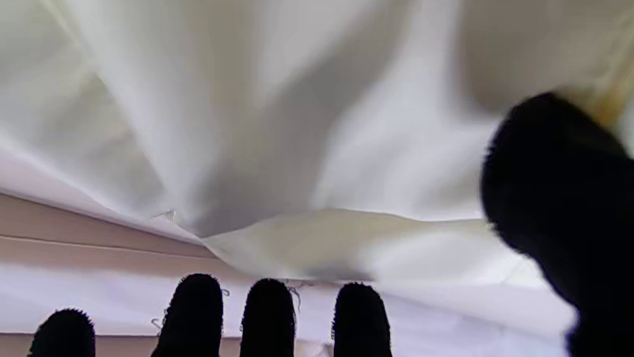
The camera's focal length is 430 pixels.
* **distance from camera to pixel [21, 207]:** 321 mm
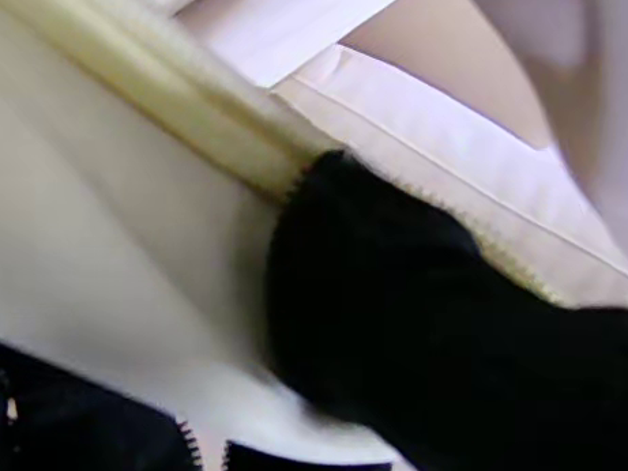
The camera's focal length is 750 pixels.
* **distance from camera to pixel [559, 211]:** 425 mm
